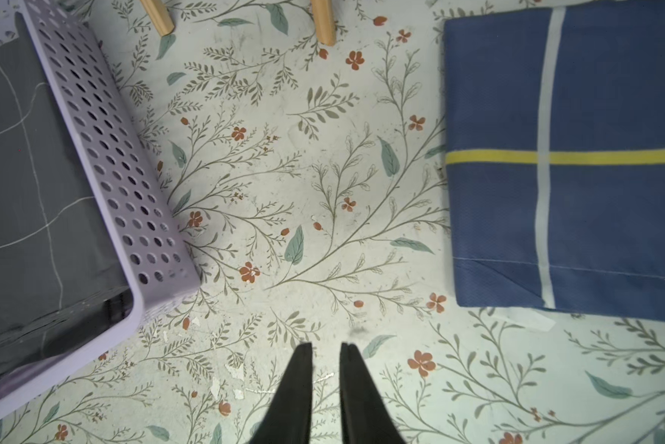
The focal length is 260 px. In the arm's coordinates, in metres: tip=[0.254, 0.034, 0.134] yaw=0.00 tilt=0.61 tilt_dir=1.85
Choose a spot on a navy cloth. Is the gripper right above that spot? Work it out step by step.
Navy cloth: pixel (625, 214)
Where the gripper would land: (359, 295)
Gap right in the image ≈ 0.187 m
Gap up in the image ≈ 0.060 m
Image right, in the arm's axes = (cos(yaw), sin(yaw)) = (cos(0.00), sin(0.00)) = (1.000, 0.000)
Image up, in the arm's axes = (-sin(yaw), cos(yaw)) = (0.000, 1.000)
Move = gap right * image right + gap up * image up = 0.187 * (1.000, 0.000) + 0.060 * (0.000, 1.000) = (0.187, 0.060) m
Target = tip + move = (0.254, 0.034) + (0.187, 0.060) = (0.441, 0.094) m
Length of the move = sqrt(0.187^2 + 0.060^2) = 0.196 m
Lined up (within 0.02 m)? 0.196 >= 0.02, so no
